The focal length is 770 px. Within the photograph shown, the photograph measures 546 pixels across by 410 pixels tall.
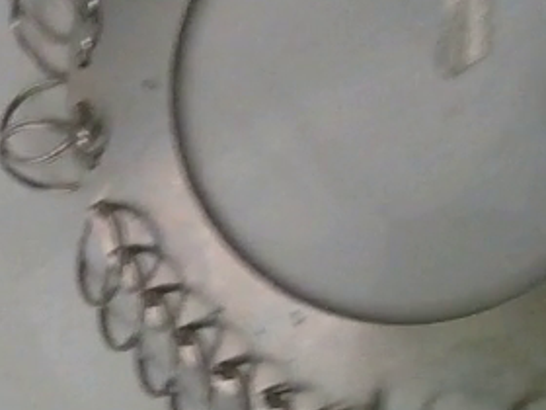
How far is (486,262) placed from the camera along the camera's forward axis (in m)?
0.149

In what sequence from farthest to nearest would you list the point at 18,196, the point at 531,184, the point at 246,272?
the point at 18,196, the point at 246,272, the point at 531,184

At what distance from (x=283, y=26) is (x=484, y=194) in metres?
0.051

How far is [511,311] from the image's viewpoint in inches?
5.83

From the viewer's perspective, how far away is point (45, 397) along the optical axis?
7.49 inches

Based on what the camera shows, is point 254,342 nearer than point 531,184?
No

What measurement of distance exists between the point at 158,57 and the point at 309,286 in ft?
0.195

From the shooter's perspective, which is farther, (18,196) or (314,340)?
(18,196)

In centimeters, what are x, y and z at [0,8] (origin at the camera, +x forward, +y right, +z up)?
(18.3, -6.7, 4.9)

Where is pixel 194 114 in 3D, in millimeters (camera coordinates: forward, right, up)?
(167, -17, 20)

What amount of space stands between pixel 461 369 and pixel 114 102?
0.304ft

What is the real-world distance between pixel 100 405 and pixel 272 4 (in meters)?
0.102

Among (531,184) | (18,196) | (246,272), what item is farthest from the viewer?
(18,196)

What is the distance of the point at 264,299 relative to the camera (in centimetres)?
16.5

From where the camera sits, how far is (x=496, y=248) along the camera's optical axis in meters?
0.148

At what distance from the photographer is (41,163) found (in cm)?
18.3

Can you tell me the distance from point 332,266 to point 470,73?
45 mm

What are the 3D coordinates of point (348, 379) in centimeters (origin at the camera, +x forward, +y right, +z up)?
(16.1, 1.5, -3.6)

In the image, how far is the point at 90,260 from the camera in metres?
0.181

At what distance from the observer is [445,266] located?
151mm

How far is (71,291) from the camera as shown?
0.184m

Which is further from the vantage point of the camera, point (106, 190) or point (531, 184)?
point (106, 190)

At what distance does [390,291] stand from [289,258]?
22mm
